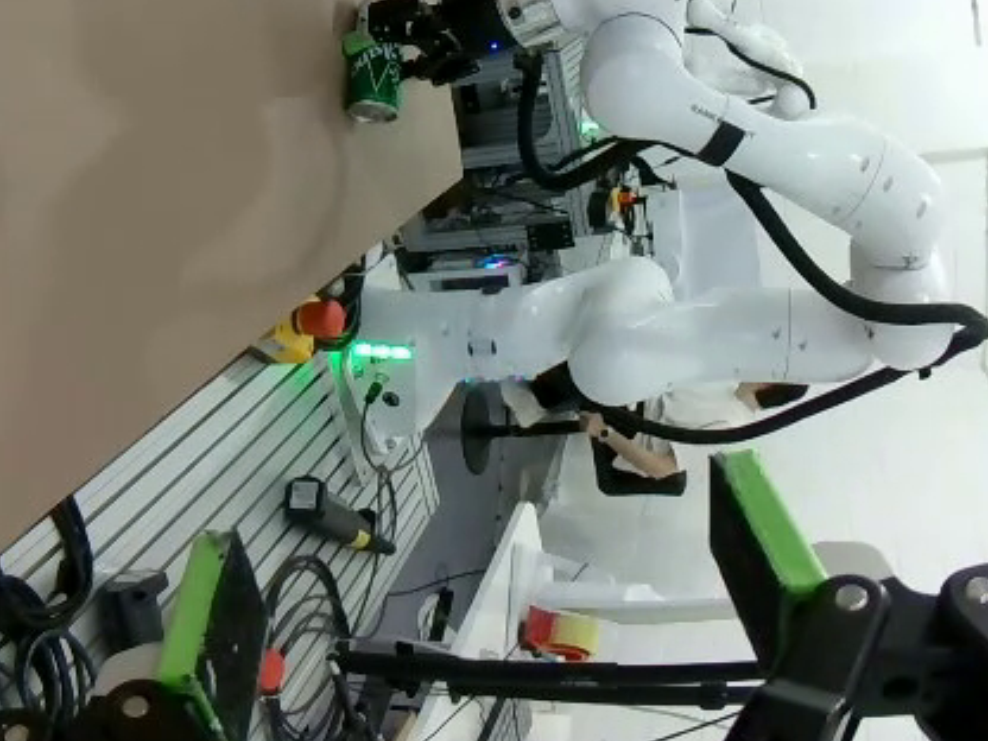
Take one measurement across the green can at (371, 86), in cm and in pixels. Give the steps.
Physical size: about 8.5 cm
Endpoints: (371, 36), (371, 122)
Size in the image = 122 - 36 = 86 px
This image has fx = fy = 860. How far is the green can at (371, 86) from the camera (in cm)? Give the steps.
Depth = focal length * physical size / size in the image = 860 * 8.5 / 86 = 85.0 cm
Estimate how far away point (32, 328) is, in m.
0.447
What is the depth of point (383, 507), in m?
1.149
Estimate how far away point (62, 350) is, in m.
0.468
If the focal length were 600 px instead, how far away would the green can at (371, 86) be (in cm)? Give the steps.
Depth = focal length * physical size / size in the image = 600 * 8.5 / 86 = 59.3 cm
